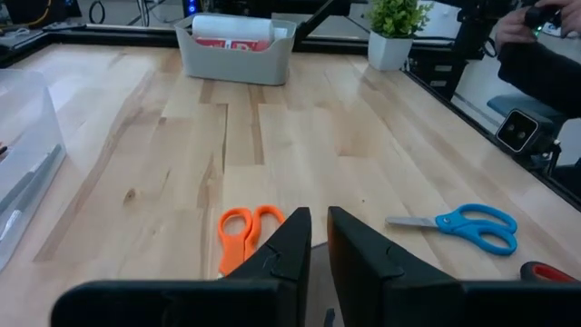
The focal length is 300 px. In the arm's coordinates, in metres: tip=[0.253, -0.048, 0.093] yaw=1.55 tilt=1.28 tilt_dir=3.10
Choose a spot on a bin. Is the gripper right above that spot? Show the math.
Bin: at (238, 54)
Where the gripper would land: below the picture
Error right in the picture ≈ -0.098 m
Error up in the picture ≈ 0.418 m
Picture right, in the arm's axes = (cos(yaw), sin(yaw)) = (cos(1.55), sin(1.55)) = (0.021, 1.000)
Picture up, in the arm's axes = (-sin(yaw), cos(yaw)) = (-1.000, 0.021)
Move = error right * picture right + error up * picture up = -0.098 * (0.021, 1.000) + 0.418 * (-1.000, 0.021) = (-0.420, -0.089) m
New position = tip + move = (0.253, -0.048) + (-0.420, -0.089) = (-0.167, -0.137) m
Distance to move = sqrt((-0.420)^2 + (-0.089)^2) = 0.429 m
Lined up (within 0.02 m)? 0.429 >= 0.02, so no
